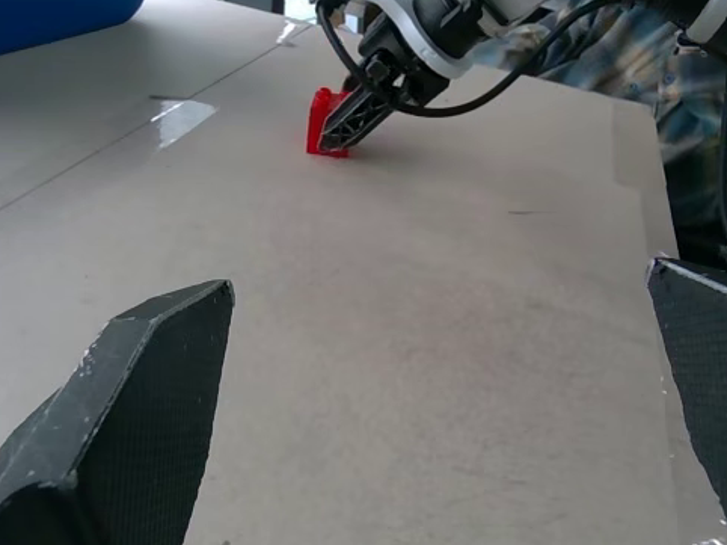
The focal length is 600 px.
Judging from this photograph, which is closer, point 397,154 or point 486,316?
point 486,316

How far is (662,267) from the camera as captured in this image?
0.096 meters

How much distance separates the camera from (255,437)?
0.760 ft

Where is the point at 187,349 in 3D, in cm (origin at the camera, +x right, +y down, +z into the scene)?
(-2.4, 1.1, 8.3)

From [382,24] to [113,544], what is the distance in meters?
0.337

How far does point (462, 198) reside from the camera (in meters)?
0.388

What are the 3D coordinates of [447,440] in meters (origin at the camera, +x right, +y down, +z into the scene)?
(0.034, 0.067, 0.239)

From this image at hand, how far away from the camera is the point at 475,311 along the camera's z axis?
0.302m

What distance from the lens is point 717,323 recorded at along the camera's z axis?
79 mm

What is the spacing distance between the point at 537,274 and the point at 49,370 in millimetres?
244

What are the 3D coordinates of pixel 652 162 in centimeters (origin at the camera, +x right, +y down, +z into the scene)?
(23.5, -9.0, 47.4)

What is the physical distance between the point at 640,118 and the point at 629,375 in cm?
36.2

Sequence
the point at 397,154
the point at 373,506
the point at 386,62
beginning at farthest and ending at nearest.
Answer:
the point at 397,154
the point at 386,62
the point at 373,506

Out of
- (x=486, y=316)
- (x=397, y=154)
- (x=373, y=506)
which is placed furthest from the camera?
(x=397, y=154)

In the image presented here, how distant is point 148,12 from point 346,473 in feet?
1.720

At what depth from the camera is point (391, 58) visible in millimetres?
355

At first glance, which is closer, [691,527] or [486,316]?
[691,527]

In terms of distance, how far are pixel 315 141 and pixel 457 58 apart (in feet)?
0.355

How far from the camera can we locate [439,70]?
34.6 centimetres

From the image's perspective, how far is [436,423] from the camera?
245mm

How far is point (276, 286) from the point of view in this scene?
29.9cm

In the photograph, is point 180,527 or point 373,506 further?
point 373,506

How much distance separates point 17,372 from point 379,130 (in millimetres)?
292
